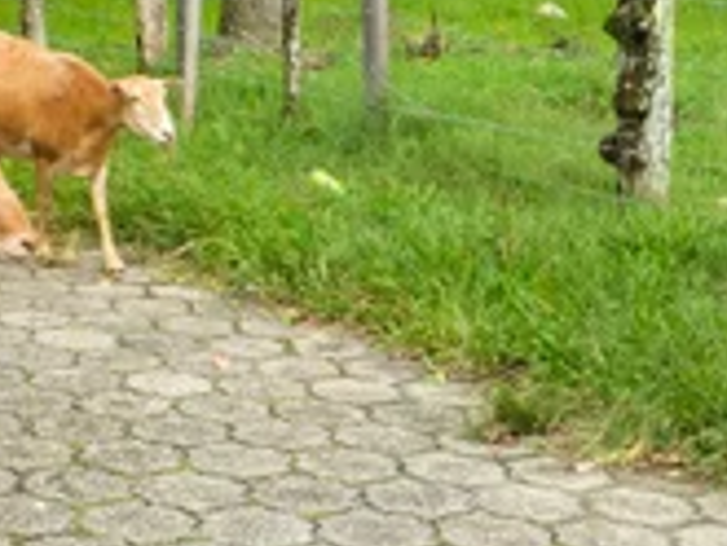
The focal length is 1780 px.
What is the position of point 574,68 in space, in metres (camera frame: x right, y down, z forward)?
(1.27, -1.23, 10.57)

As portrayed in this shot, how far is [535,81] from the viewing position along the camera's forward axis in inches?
398

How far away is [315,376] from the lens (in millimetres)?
5518

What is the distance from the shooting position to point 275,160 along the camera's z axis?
7.66 meters

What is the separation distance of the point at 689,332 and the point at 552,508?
97cm

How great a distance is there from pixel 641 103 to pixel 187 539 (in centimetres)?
290

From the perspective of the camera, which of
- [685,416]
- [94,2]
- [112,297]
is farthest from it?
[94,2]

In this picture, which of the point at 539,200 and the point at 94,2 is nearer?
the point at 539,200

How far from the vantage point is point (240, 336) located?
19.5 feet

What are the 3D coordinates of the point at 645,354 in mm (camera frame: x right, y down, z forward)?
(819, 237, 5126)

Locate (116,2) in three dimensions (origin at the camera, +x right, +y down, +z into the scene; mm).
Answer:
(-1849, -2055, 13618)

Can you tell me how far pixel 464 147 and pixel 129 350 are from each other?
7.87 feet

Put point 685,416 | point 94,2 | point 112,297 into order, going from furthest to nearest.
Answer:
point 94,2 → point 112,297 → point 685,416

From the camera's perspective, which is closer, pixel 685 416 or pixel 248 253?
pixel 685 416

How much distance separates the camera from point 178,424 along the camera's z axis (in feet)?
16.7

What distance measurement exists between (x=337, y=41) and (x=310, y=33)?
20.1 inches

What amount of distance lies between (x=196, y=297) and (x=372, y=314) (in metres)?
0.78

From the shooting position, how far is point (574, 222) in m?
6.33

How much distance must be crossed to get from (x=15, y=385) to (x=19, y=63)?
1.69m

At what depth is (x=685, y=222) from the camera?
20.4ft

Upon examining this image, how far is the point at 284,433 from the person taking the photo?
5.02m

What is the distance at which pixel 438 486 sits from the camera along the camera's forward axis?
15.2 ft
